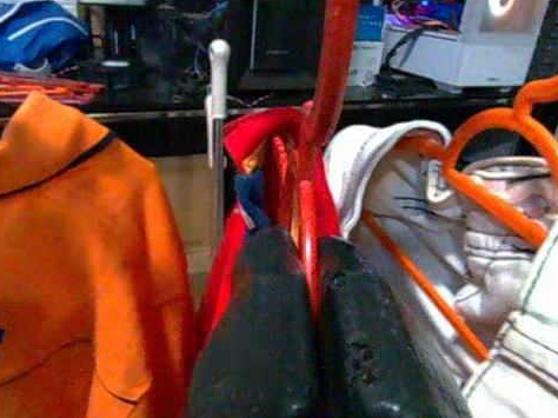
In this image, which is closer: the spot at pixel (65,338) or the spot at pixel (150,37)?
the spot at pixel (65,338)

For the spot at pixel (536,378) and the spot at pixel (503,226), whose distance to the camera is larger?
the spot at pixel (503,226)

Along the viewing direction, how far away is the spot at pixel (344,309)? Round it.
7 centimetres

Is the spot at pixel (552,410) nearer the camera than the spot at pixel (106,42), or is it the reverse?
the spot at pixel (552,410)

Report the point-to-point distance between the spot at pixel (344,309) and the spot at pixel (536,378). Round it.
11 centimetres

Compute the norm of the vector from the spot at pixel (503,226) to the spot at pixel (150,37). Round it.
85 centimetres

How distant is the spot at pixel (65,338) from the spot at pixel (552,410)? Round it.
28 centimetres

